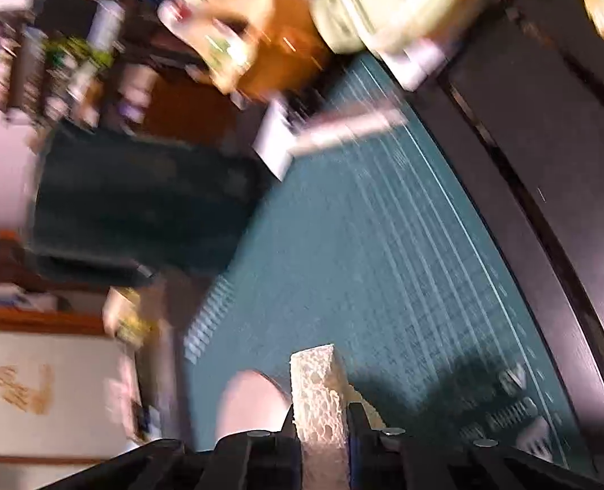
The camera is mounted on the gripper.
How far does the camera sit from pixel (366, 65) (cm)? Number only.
28.3

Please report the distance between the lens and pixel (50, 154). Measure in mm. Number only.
330

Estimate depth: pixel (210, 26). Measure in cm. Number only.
30.0

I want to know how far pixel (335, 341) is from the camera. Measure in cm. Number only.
26.1

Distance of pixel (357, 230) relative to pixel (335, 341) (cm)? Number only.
7.2

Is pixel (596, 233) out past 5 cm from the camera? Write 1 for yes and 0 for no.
1

